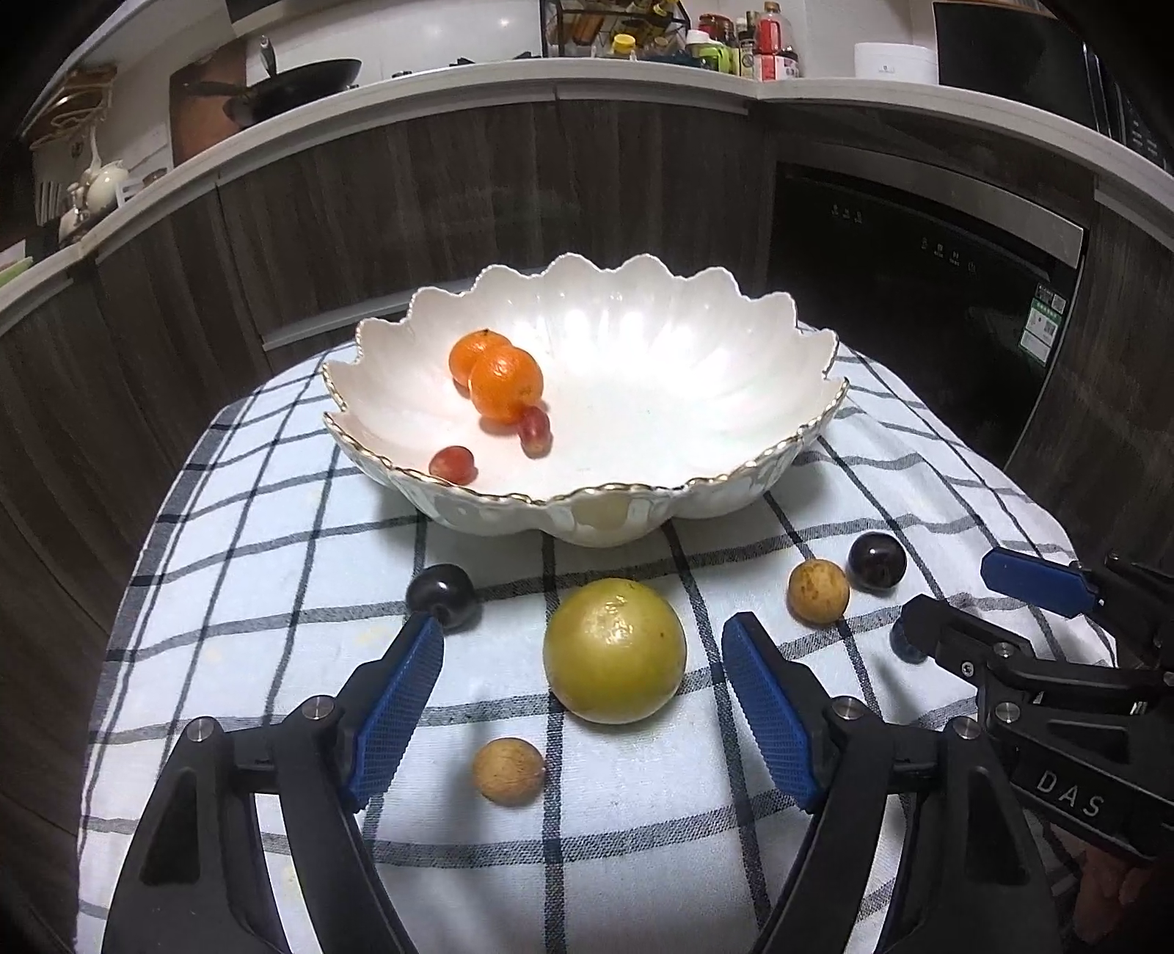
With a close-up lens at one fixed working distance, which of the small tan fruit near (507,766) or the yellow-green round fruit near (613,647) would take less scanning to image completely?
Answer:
The small tan fruit
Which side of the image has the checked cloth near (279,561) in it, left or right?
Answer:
Left
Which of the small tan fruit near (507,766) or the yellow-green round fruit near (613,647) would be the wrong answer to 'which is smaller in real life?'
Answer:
The yellow-green round fruit
